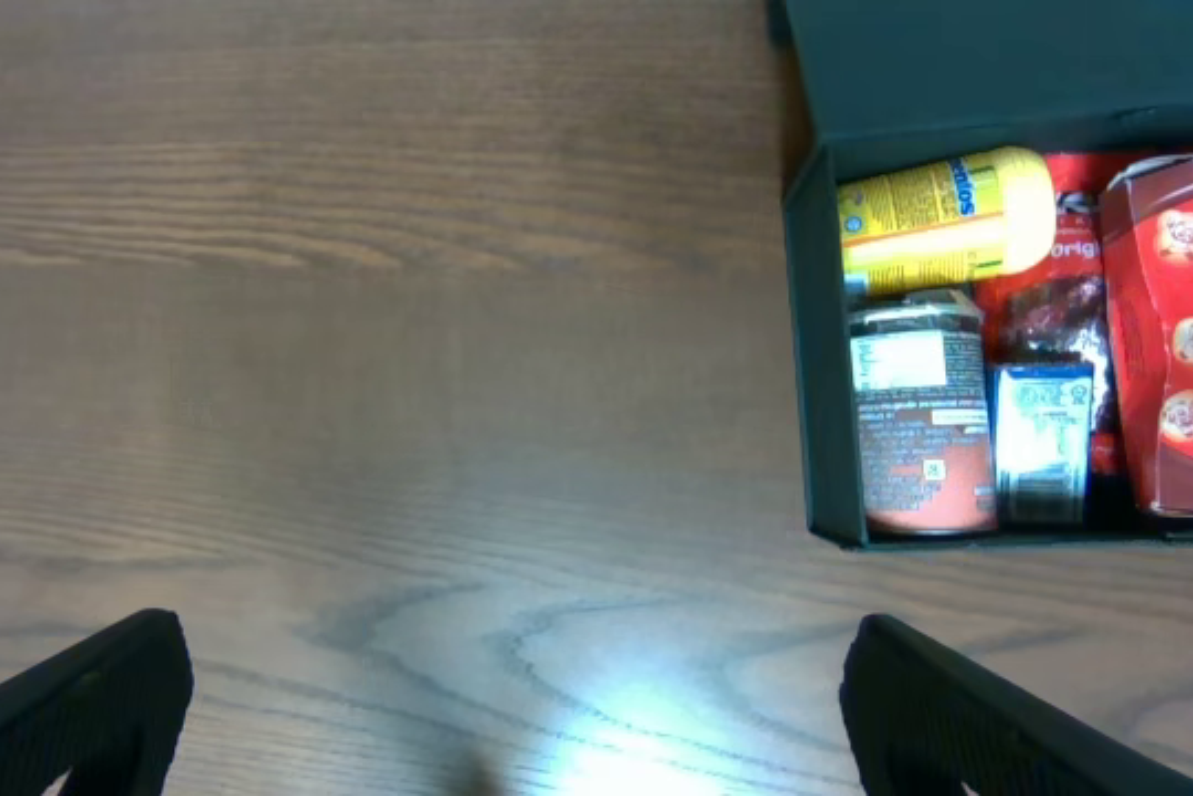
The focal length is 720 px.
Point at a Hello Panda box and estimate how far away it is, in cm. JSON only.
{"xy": [1154, 211], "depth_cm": 29.0}
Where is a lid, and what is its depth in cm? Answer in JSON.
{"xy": [917, 65], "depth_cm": 32.2}
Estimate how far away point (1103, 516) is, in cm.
33.2
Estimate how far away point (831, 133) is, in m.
0.316
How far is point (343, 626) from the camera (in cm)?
42.0
